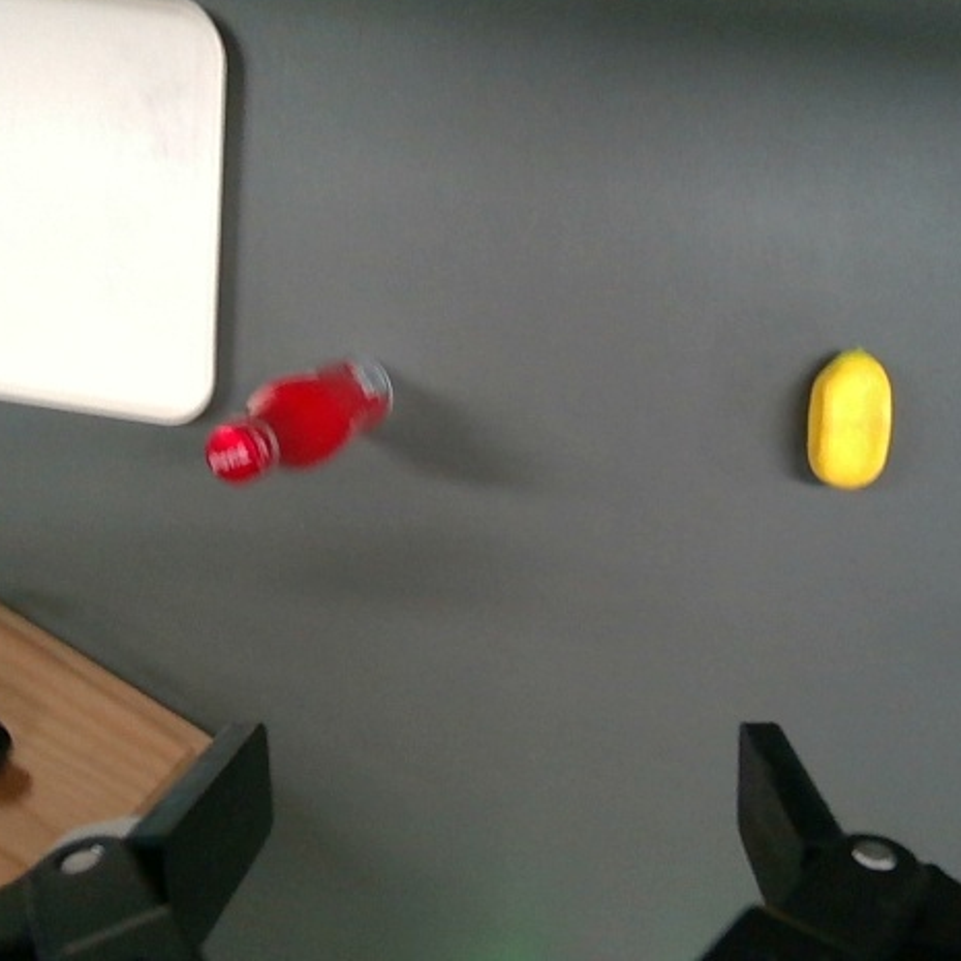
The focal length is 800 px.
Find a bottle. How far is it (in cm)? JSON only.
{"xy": [298, 422], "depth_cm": 40.8}
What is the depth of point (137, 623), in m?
0.59
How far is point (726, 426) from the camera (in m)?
0.53
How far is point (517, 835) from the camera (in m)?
0.61
